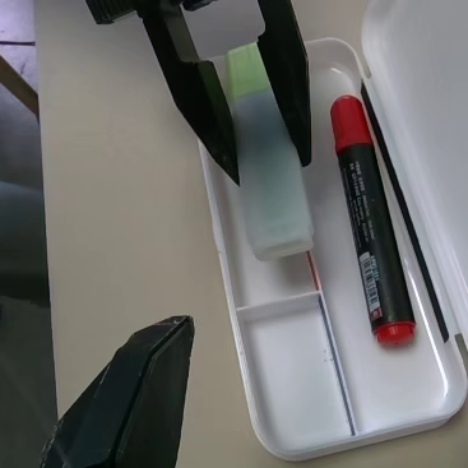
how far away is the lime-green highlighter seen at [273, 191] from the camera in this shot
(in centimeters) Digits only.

20.2

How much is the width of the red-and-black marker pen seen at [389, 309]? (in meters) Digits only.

0.017

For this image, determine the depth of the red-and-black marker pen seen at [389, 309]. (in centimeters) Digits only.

20.6

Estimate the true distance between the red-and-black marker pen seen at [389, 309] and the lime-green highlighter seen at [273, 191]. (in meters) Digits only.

0.067

